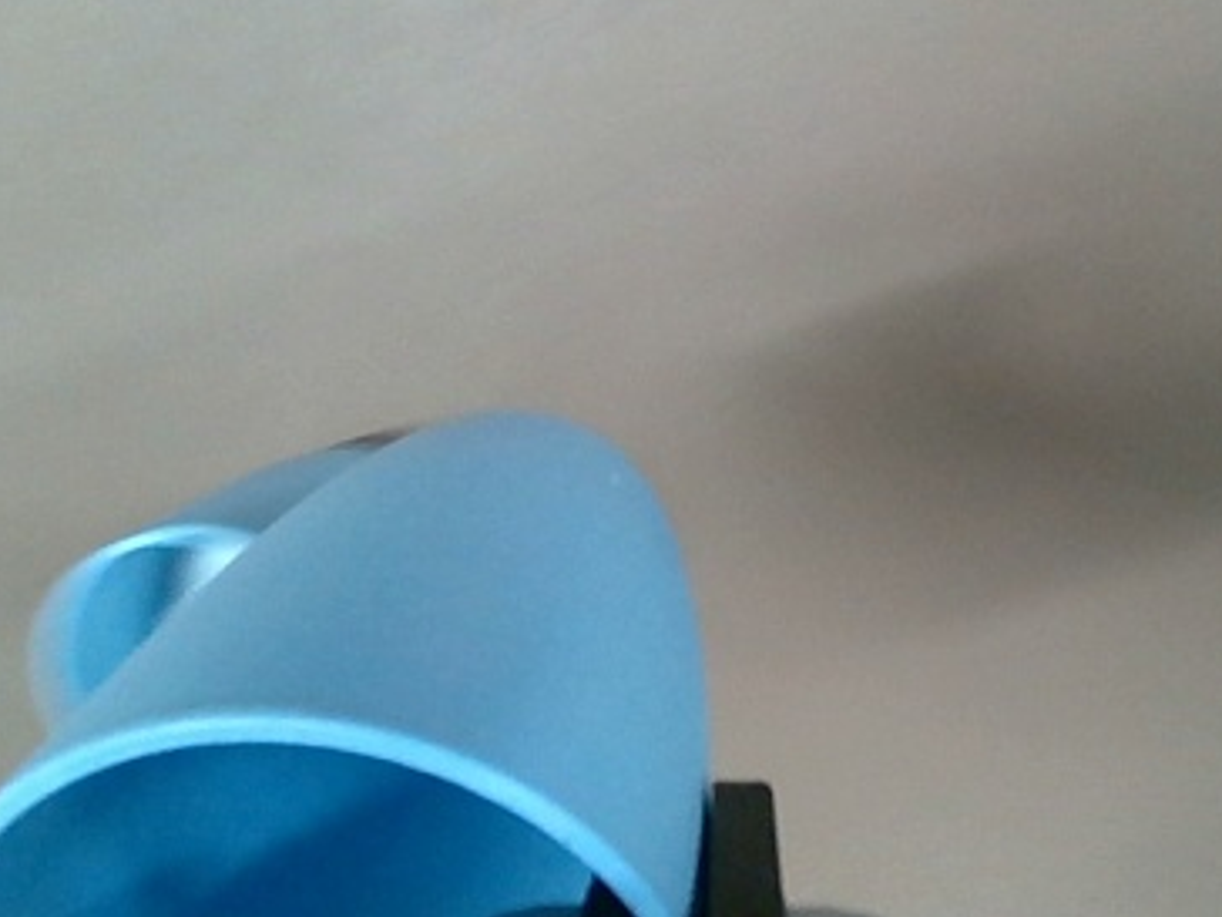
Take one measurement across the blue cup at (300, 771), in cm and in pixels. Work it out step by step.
True size: about 6.5 cm
Edges: (42, 747), (704, 811)
Size in the image = sqrt((704 - 42)^2 + (811 - 747)^2) = 665 px
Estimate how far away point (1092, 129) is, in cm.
36.6
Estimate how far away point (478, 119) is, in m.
0.377
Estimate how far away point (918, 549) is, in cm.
40.3
